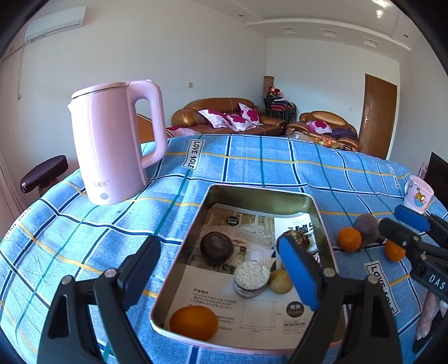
Width-wise, the dark round fruit seen at (216, 248) comes in at 3.6 centimetres.
Of the two, the dark round fruit seen at (216, 248) and the metal tray seen at (260, 190), the farther is the metal tray.
Taking depth into account, the metal tray seen at (260, 190) and the pink kettle seen at (112, 146) are 25.2 centimetres apart.
